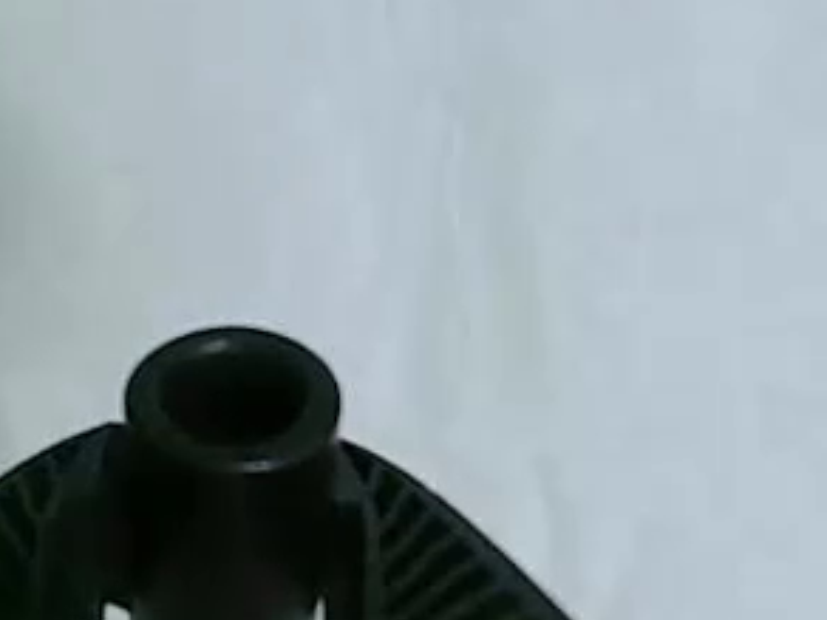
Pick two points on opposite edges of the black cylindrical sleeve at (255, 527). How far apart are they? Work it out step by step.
Physical size ~ 2.3 cm
Endpoints: (126, 527), (361, 527)
Size in the image = 361 - 126 = 235 px
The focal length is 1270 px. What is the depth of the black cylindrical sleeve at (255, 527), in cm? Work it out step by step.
Distance = focal length * physical size / size in the image = 1270 * 2.3 / 235 = 12.4 cm
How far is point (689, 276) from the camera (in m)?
0.203
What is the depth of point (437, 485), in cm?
20.8
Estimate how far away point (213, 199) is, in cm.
20.5
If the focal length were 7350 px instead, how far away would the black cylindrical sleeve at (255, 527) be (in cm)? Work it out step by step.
Distance = focal length * physical size / size in the image = 7350 * 2.3 / 235 = 71.9 cm
